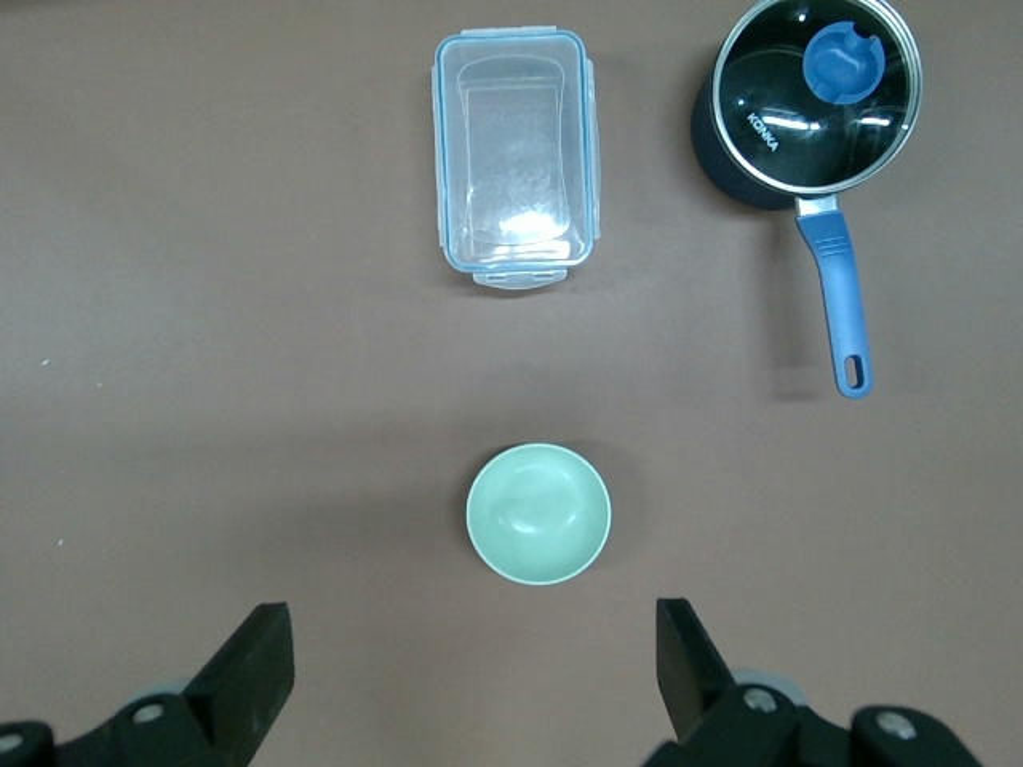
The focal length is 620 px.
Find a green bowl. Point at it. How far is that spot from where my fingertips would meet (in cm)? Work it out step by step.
Where the fingertips would meet: pixel (474, 611), depth ≈ 16.4 cm
Green bowl: pixel (537, 510), depth ≈ 61.3 cm
Forward = object depth - fingertip depth = 61.3 - 16.4 = 44.9 cm
Right of the fingertips ≈ 3.3 cm
Down from the fingertips ≈ 6.4 cm
Distance = sqrt(forward^2 + right^2 + down^2) = sqrt(44.9^2 + 3.3^2 + 6.4^2) = 45.5 cm
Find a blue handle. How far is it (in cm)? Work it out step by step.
Pixel: (825, 232)
Opposite edges: (819, 212), (864, 396)
Apparent size = sqrt((864 - 819)^2 + (396 - 212)^2) = 189 px
Actual size ≈ 16.2 cm
Distance = focal length * actual size / apparent size = 620 * 16.2 / 189 = 53.1 cm
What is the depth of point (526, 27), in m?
0.532
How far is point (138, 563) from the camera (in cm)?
63.2
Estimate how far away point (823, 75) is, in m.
0.476
